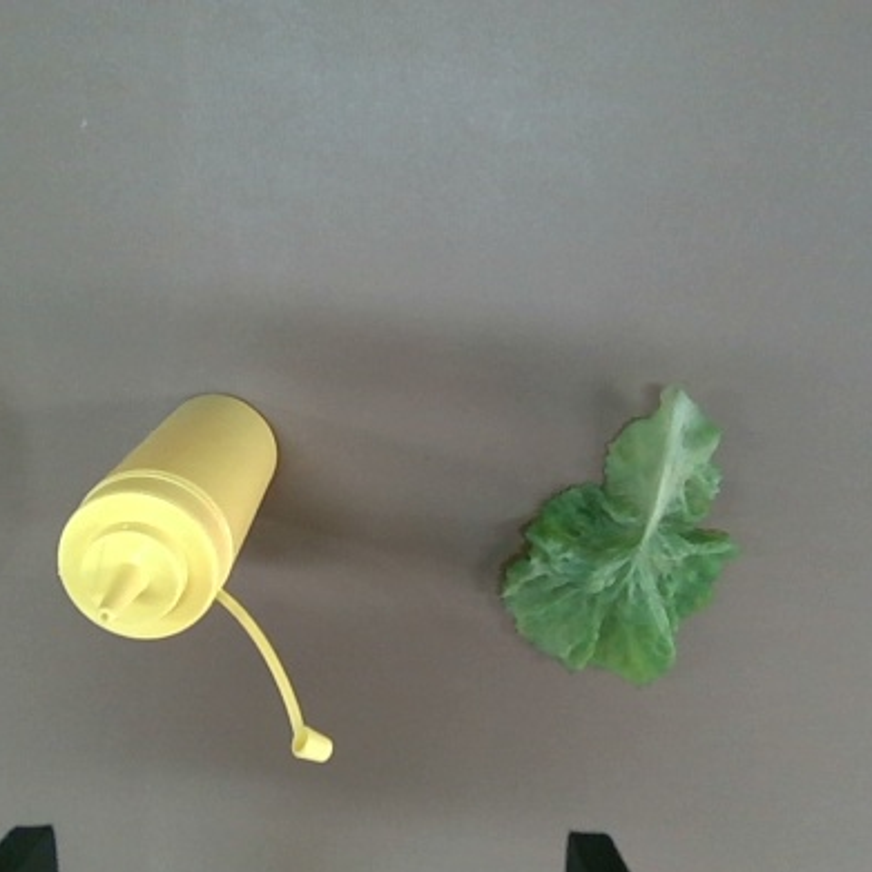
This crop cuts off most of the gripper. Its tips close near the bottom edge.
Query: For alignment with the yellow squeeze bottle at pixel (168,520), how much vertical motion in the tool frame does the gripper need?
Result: Up: 1.9 inches.
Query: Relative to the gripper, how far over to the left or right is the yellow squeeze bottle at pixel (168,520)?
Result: Left: 2.6 inches.
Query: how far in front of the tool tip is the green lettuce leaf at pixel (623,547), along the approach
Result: 12.4 inches.
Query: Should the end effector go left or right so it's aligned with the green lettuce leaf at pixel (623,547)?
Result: Right.
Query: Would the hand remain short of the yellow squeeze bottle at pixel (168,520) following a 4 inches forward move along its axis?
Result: Yep.
